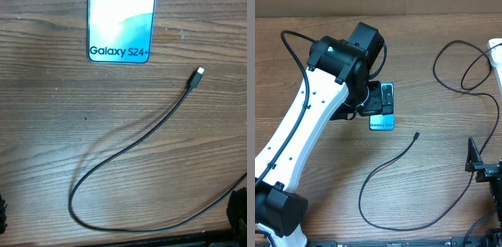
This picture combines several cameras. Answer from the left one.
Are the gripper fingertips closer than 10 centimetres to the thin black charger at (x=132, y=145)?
No.
